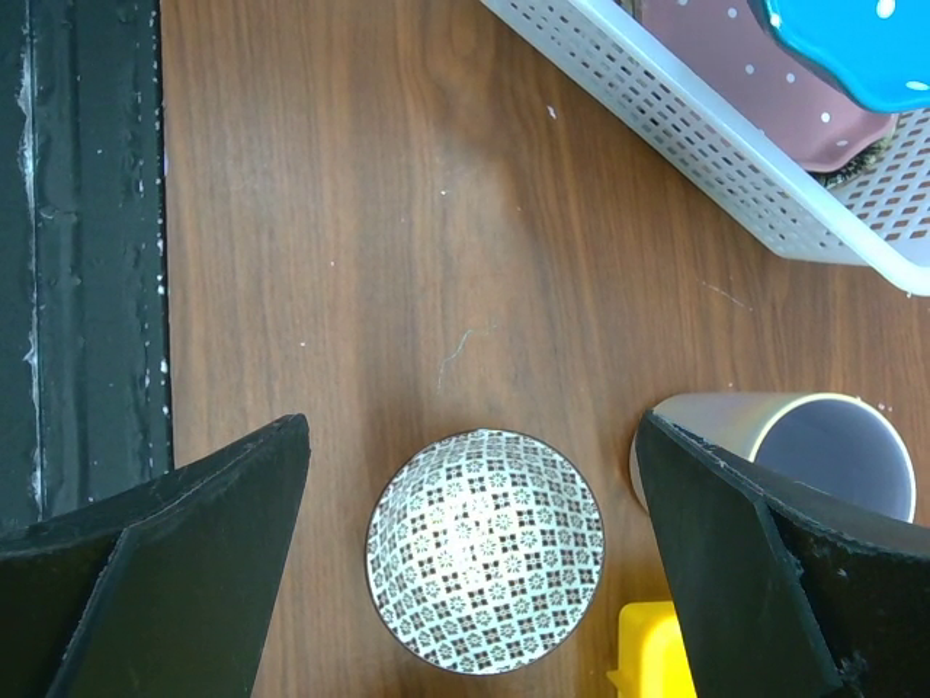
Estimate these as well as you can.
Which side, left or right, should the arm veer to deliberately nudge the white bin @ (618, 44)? right
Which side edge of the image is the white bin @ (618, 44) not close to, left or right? left
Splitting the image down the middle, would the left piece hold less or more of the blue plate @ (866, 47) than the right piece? less
